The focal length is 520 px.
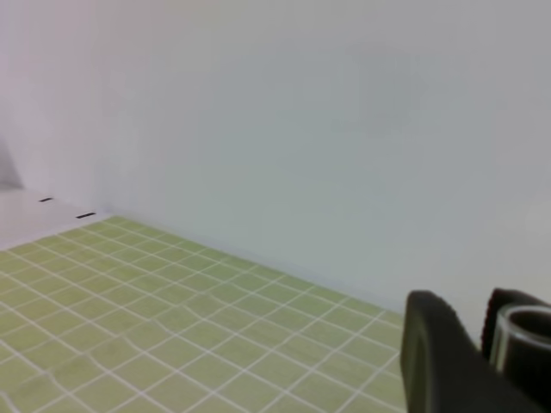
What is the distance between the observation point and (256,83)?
2.050 feet

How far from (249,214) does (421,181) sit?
247 millimetres

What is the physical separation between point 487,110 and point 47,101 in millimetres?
765

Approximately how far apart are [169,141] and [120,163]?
0.446ft

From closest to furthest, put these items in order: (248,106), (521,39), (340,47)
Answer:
(521,39) < (340,47) < (248,106)

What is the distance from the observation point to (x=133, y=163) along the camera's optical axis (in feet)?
2.721

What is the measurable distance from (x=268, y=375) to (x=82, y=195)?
2.043 ft

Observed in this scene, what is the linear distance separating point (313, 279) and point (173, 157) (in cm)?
27.9

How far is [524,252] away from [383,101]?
0.640 ft

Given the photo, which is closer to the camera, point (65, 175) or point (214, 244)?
point (214, 244)

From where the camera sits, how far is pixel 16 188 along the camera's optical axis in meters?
1.088

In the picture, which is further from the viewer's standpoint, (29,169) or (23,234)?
(29,169)

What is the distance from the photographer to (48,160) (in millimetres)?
1000

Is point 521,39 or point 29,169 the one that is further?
point 29,169

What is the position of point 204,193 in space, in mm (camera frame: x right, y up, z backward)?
(-88, 40, -739)

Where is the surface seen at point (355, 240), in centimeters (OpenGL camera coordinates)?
(10.1, -2.2, -59.6)

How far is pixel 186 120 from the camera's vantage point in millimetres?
722

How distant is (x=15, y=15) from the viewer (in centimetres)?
93.8

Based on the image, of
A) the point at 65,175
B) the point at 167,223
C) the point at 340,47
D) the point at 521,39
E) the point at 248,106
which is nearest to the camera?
the point at 521,39

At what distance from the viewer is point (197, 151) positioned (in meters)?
0.725

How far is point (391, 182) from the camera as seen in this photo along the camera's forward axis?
54.7cm

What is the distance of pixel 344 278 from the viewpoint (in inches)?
24.35

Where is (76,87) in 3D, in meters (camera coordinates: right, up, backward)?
(-0.315, 0.222, -0.873)
